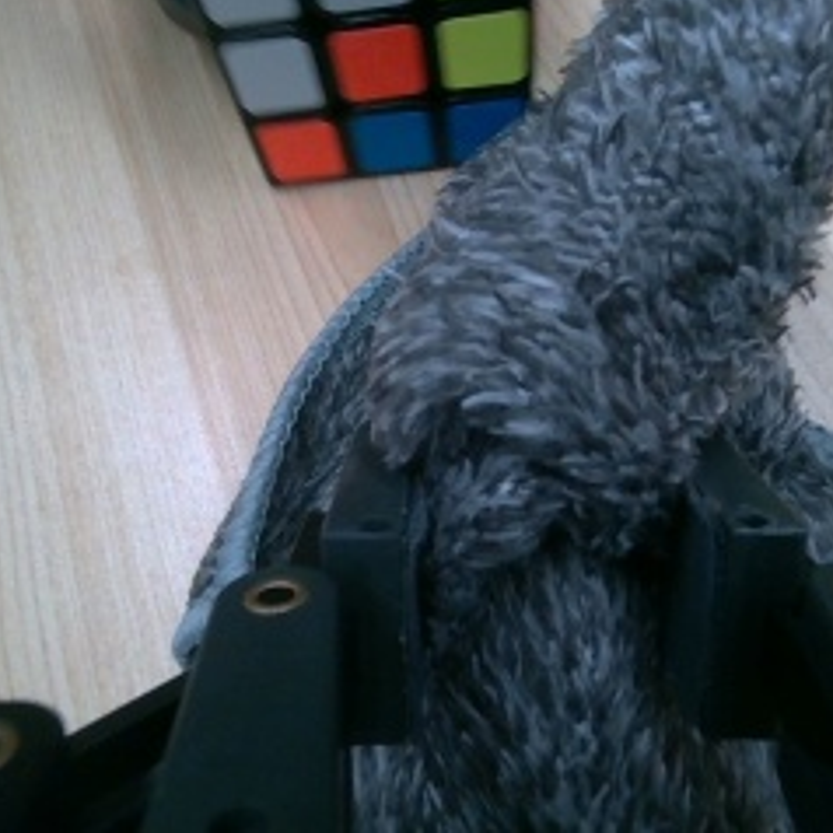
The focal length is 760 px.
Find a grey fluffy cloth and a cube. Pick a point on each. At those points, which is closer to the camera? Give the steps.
Grey fluffy cloth: pixel (547, 351), depth ≈ 7.9 cm
Cube: pixel (379, 78), depth ≈ 14.1 cm
Comparison: 7.9 < 14.1
Answer: grey fluffy cloth
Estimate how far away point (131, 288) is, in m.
0.150
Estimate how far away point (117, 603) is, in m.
0.124
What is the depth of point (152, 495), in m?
0.132
